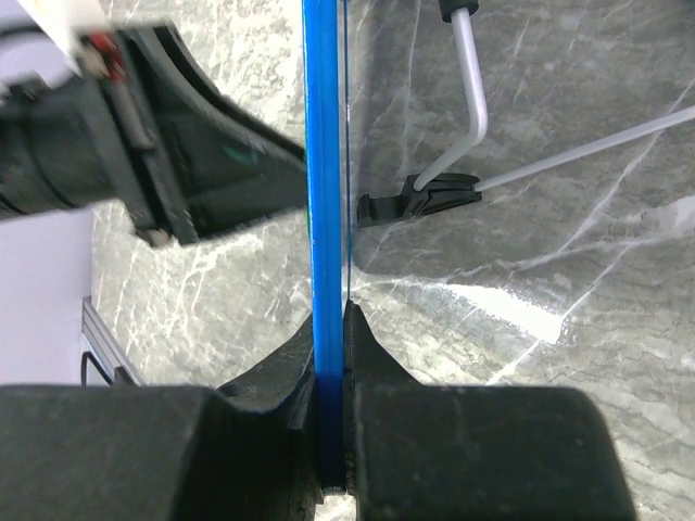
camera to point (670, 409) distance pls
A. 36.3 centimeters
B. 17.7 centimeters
B
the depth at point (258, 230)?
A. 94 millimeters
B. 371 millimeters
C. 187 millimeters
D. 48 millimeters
B
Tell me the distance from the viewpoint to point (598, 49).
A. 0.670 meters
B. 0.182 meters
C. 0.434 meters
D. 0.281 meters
B
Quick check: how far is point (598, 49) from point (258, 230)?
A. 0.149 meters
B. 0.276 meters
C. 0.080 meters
B
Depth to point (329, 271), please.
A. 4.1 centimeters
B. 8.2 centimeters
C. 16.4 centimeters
B
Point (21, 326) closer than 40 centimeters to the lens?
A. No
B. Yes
A
